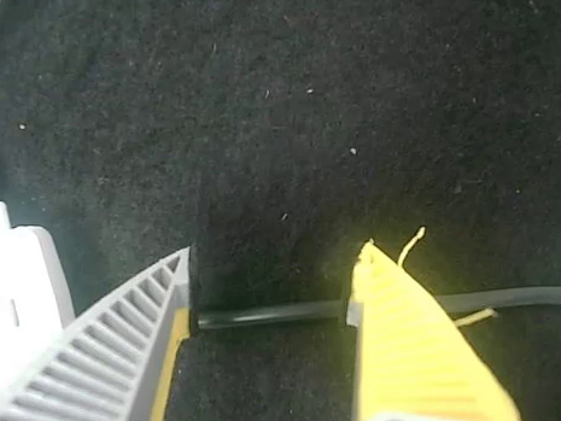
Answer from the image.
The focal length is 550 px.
Query: What is the distance between the camera and the surface at (120, 147)?
[A] 14 cm
[B] 27 cm
Result: [A] 14 cm
Query: Taking depth into account, what's the distance between the surface at (290, 60) and the surface at (120, 147)?
[A] 3 cm
[B] 5 cm
[C] 7 cm
[D] 2 cm
Result: [B] 5 cm
Query: depth of the surface at (220, 379)
[A] 52 cm
[B] 14 cm
[C] 27 cm
Result: [B] 14 cm
Query: How far back from the lens is the surface at (164, 46)?
[A] 14 cm
[B] 3 cm
[C] 2 cm
[D] 7 cm
Result: [A] 14 cm
Query: What's the camera depth reading for the surface at (354, 86)?
[A] 26 cm
[B] 4 cm
[C] 14 cm
[D] 8 cm
Result: [C] 14 cm
Query: Say how far the surface at (434, 103) is from the surface at (354, 86). Roughly is fine.
Result: 2 cm
